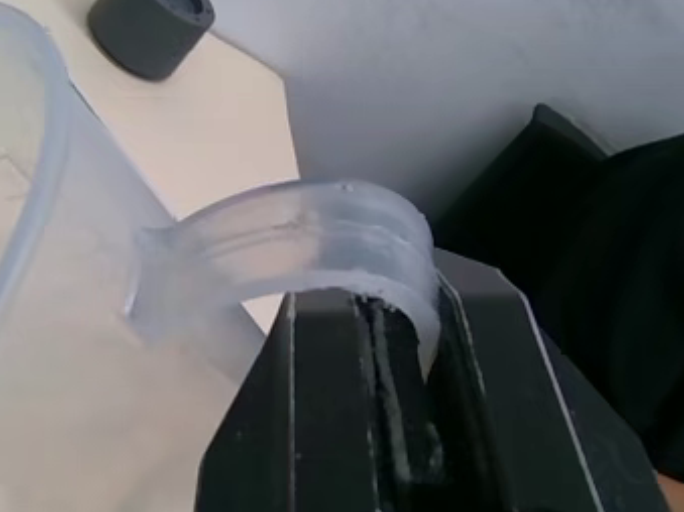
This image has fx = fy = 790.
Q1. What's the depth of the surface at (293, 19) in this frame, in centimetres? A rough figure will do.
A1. That's 61 centimetres.

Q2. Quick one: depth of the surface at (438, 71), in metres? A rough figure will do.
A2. I'd estimate 0.69 metres.

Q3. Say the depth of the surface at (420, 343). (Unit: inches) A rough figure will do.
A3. Its depth is about 3 inches.

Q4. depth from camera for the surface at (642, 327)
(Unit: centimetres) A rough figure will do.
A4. I'd estimate 68 centimetres.

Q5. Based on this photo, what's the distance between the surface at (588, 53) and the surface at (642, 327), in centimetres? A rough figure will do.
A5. It comes to 24 centimetres.

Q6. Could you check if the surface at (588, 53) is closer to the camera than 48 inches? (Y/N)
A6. Y

